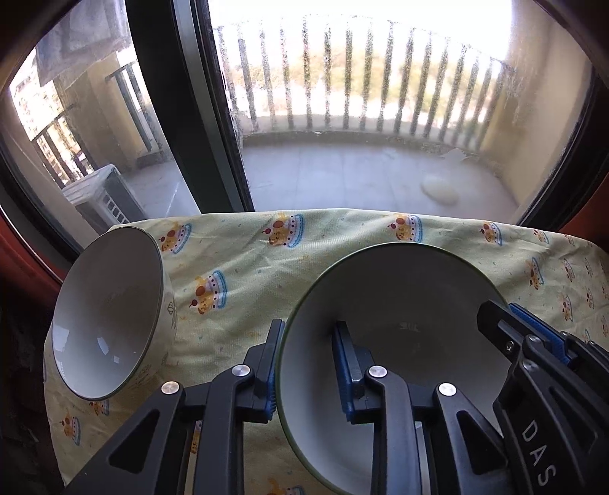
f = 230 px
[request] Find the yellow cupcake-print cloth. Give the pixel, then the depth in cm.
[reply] (244,274), 18.9 cm
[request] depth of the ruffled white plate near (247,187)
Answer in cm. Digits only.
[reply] Not in the image.
